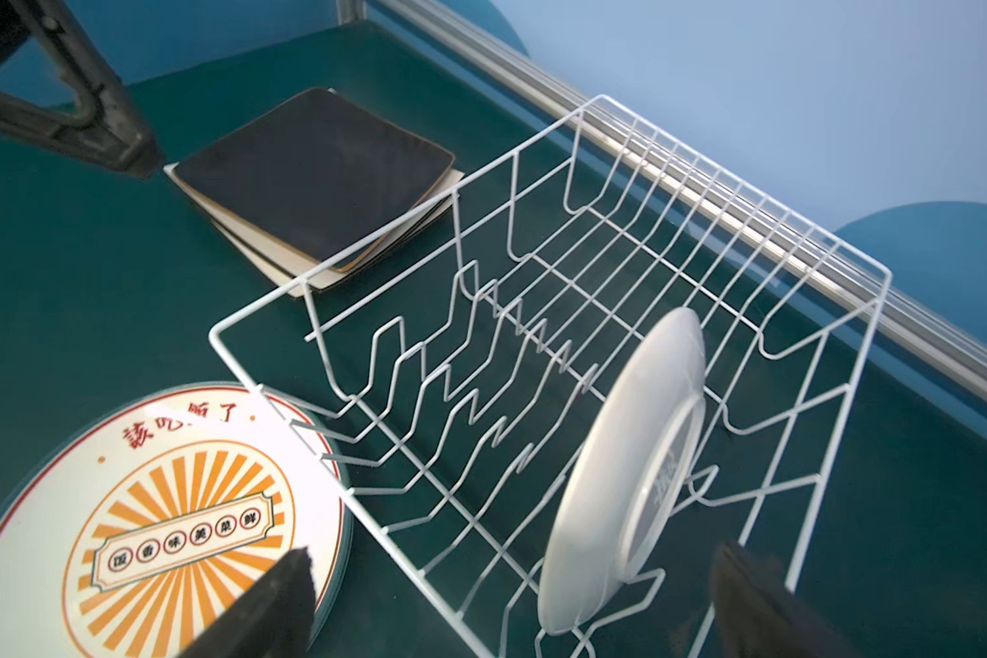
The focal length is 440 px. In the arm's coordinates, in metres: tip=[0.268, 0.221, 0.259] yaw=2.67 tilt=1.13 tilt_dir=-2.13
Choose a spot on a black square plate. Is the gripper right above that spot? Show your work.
Black square plate: pixel (313, 172)
Where the gripper would land: (434, 641)
Error right in the picture ≈ -0.156 m
Error up in the picture ≈ 0.365 m
Picture right, in the arm's axes = (cos(yaw), sin(yaw)) = (cos(2.67), sin(2.67)) = (-0.891, 0.454)
Picture up, in the arm's axes = (-sin(yaw), cos(yaw)) = (-0.454, -0.891)
Move = error right * picture right + error up * picture up = -0.156 * (-0.891, 0.454) + 0.365 * (-0.454, -0.891) = (-0.027, -0.396) m
Target = tip + move = (0.268, 0.221) + (-0.027, -0.396) = (0.241, -0.175) m
Length of the move = sqrt((-0.027)^2 + (-0.396)^2) = 0.397 m
Lined up (within 0.02 m)? 0.397 >= 0.02, so no
